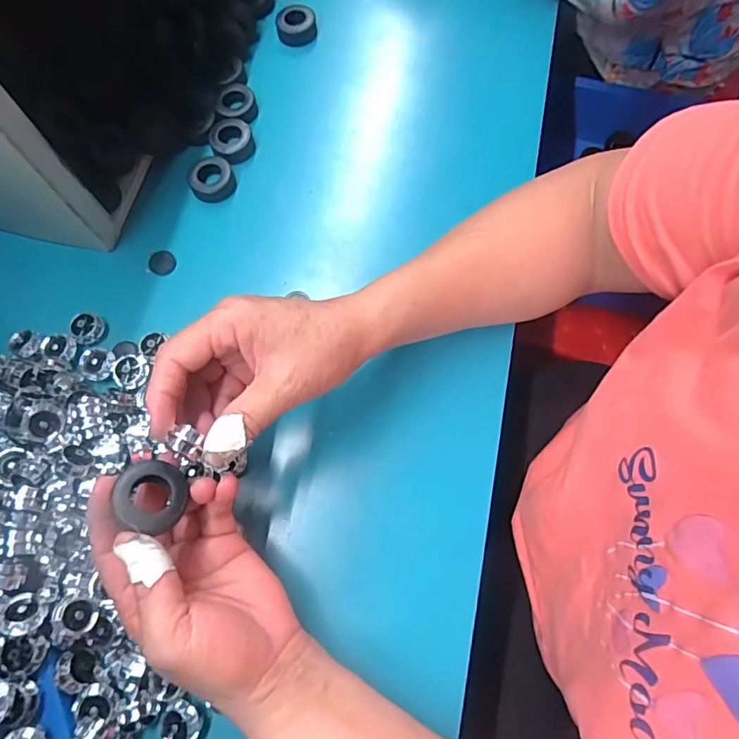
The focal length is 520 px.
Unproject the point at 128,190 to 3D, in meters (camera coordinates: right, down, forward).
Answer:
(-0.206, -0.153, 0.438)

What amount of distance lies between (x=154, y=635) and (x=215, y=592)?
0.047 meters

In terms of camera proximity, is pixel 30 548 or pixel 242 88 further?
pixel 242 88

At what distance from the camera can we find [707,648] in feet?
0.704

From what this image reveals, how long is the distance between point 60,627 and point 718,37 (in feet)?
3.055

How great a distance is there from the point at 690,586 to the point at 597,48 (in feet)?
2.331

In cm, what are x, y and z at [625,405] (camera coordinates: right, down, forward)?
(14.4, 2.0, 30.0)

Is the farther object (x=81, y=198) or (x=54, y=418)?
(x=81, y=198)

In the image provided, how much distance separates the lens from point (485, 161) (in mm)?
486

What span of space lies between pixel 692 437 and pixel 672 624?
0.273 feet

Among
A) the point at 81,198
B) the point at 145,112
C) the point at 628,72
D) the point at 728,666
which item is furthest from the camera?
the point at 628,72

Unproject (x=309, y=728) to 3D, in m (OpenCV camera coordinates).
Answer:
(-0.030, 0.180, 0.263)

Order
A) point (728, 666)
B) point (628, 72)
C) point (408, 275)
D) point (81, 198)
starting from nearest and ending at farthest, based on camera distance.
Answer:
point (728, 666) → point (408, 275) → point (81, 198) → point (628, 72)

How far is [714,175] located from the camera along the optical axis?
26.9cm

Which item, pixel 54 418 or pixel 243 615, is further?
pixel 54 418

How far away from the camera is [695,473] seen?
237 mm

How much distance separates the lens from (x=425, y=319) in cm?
32.3

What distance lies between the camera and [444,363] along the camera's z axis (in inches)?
15.14

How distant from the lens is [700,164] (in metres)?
0.277

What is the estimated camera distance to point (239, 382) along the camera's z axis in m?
0.314

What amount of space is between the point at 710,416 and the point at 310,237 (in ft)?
1.007

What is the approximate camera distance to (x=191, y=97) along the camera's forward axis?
465 millimetres

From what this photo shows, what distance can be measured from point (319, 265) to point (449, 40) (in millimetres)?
295
